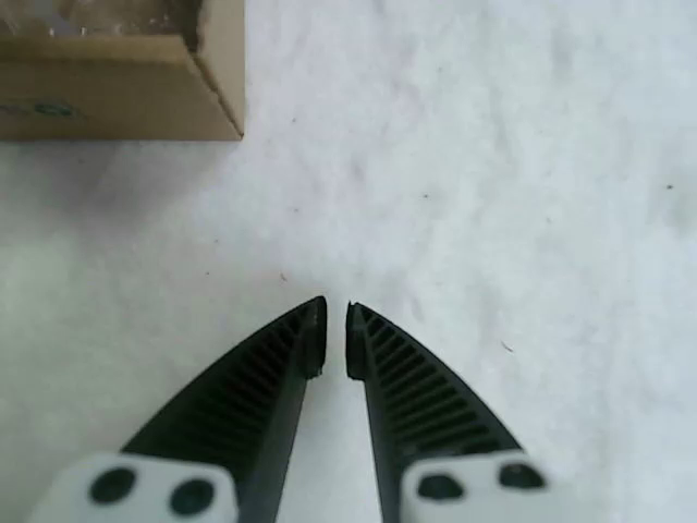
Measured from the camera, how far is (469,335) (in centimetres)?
14.9

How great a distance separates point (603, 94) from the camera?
154 mm

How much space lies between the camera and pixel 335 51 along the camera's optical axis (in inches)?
5.91

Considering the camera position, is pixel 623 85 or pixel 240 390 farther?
pixel 623 85

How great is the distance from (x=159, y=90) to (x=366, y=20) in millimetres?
73

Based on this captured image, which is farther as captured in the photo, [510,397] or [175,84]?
[510,397]

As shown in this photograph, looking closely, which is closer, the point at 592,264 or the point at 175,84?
the point at 175,84

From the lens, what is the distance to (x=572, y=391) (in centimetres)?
14.8

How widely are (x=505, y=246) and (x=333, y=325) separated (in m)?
0.058

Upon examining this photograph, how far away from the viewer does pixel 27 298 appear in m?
0.142

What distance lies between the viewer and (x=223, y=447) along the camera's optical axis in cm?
8.7

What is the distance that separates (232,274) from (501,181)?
0.283 feet

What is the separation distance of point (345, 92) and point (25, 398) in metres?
0.129

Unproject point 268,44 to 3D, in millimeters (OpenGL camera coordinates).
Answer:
(-27, 66, -149)

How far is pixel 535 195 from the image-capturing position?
15.2 cm

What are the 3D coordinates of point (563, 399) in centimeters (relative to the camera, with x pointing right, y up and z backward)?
(6.1, -4.1, -14.8)

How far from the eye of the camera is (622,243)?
0.497 feet

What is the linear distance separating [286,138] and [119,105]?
47 millimetres

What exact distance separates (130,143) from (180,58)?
6.2 centimetres

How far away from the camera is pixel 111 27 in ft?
0.479

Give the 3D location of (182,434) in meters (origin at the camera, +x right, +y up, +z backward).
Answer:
(-0.032, -0.031, -0.089)
